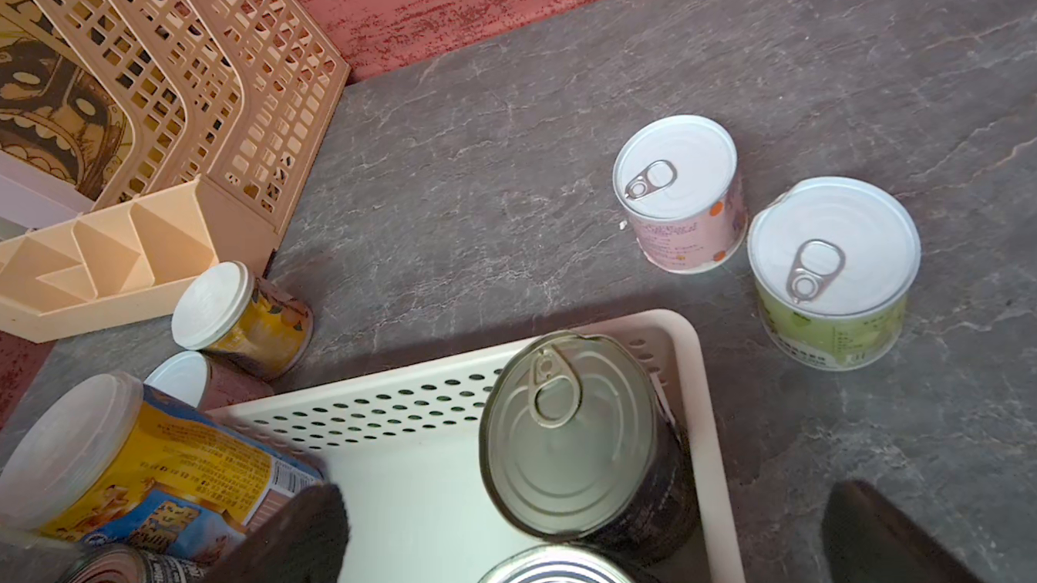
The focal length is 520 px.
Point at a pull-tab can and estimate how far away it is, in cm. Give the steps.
Pixel: (675, 176)
Edge pixels: (621, 204), (740, 185)
Span in the image = sqrt((740 - 621)^2 + (204 - 185)^2) = 121 px
Physical span ≈ 7.0 cm
Depth = focal length * physical span / span in the image = 520 * 7.0 / 121 = 30.1 cm
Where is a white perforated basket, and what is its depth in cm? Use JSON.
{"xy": [387, 426], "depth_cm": 32.2}
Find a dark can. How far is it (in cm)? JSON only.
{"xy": [587, 468], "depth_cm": 19.1}
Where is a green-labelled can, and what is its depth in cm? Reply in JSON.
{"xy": [834, 240], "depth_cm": 25.4}
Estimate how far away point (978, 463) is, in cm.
23.7
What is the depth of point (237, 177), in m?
0.49
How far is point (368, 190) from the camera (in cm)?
52.1
